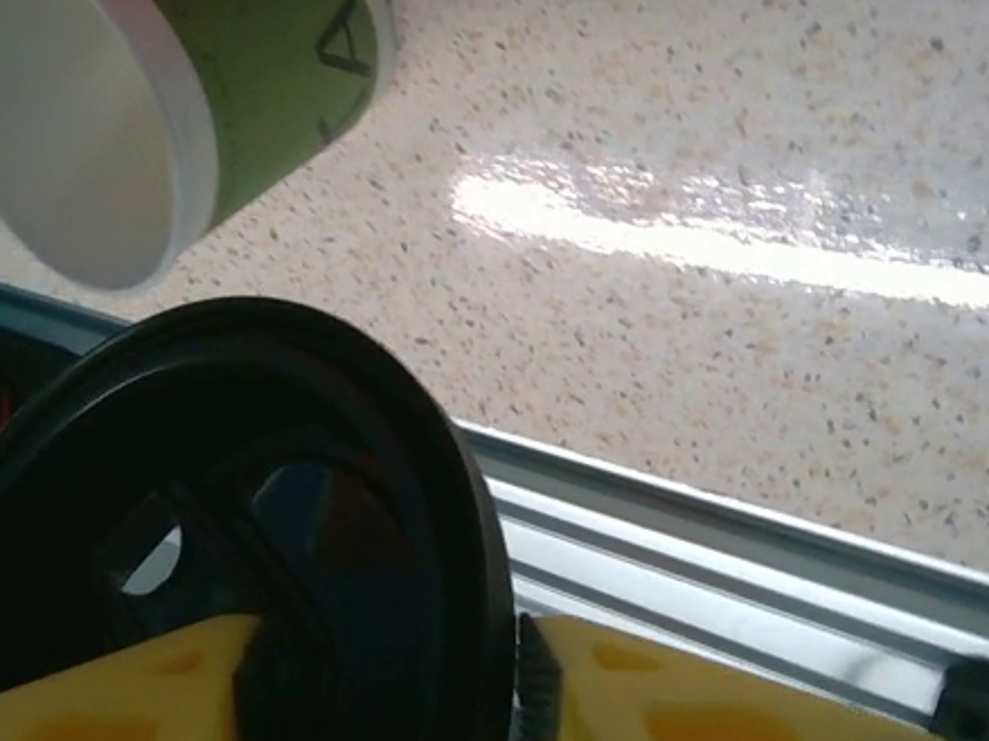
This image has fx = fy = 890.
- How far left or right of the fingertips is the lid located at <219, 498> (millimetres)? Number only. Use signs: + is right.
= -25
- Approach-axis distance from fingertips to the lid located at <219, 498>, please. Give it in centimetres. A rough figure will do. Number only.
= 3
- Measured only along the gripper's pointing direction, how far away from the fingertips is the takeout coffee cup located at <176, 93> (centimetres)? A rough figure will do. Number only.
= 12
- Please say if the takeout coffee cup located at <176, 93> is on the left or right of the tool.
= left
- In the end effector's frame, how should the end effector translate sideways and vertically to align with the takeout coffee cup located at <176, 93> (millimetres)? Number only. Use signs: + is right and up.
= (-46, 34)
